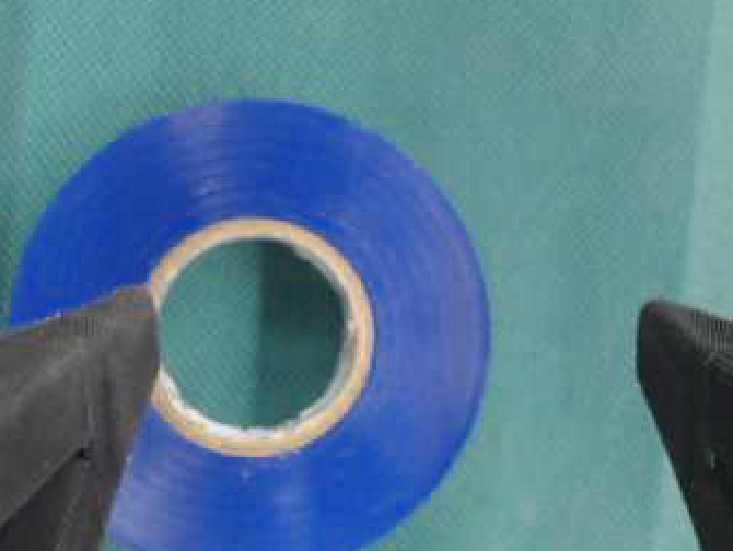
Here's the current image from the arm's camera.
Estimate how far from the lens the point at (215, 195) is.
Around 0.216 m
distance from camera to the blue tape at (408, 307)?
Around 0.218 m
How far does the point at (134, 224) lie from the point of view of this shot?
Around 0.214 m
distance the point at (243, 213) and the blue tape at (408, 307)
Around 0.030 m
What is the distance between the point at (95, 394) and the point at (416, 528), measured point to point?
Around 0.105 m
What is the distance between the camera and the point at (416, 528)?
Around 0.235 m
